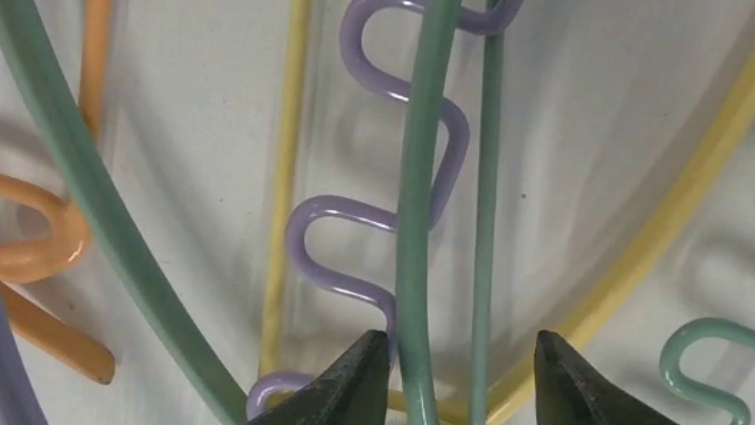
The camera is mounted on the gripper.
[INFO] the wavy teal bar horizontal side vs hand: right
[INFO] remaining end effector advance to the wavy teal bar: 0.4 in
